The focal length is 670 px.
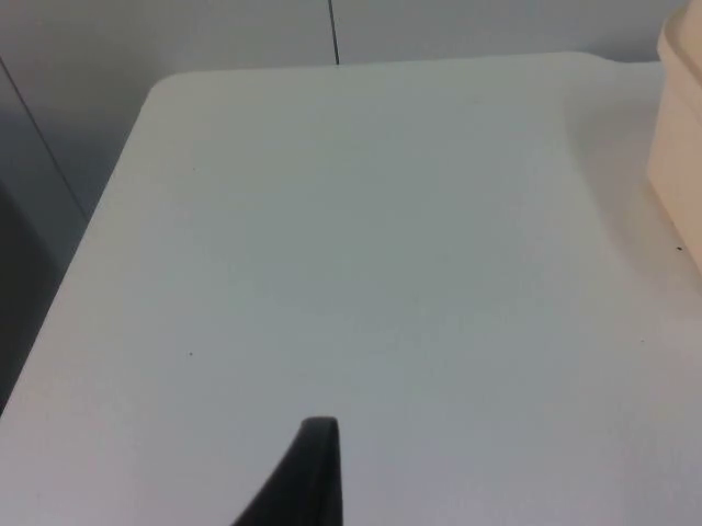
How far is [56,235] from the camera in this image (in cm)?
102.4

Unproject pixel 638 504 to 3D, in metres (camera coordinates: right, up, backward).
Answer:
(0.167, -0.135, -0.400)

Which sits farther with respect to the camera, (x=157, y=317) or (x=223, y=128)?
(x=223, y=128)

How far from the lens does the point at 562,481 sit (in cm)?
41.3

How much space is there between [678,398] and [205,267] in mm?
369

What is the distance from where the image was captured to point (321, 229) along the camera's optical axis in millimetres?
587

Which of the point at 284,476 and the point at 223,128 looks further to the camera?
the point at 223,128

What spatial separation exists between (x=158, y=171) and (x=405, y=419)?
37.1cm

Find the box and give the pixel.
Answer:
(680,132)

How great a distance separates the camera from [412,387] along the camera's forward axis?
0.467 metres

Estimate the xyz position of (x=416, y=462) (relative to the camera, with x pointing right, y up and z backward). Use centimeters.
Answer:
(3.9, -11.9, -42.8)

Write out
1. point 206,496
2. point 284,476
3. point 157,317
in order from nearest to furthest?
point 284,476, point 206,496, point 157,317

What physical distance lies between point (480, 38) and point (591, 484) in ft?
1.693

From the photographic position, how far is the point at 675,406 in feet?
1.454

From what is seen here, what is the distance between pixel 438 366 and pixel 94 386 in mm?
248

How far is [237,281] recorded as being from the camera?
0.552m

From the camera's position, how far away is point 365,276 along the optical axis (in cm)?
54.3

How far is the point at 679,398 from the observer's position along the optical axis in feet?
1.466
